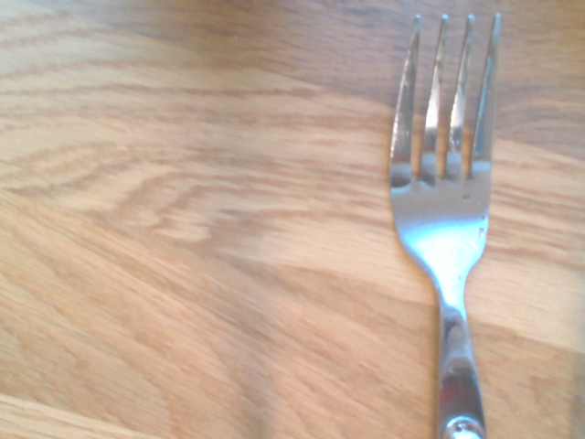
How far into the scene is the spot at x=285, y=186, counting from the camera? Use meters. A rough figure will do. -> 0.11 meters.
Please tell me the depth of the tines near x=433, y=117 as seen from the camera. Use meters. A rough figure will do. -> 0.11 meters.
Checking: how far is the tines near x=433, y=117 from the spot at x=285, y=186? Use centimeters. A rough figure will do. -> 3 centimeters.
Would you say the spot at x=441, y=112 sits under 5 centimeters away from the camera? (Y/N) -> N.
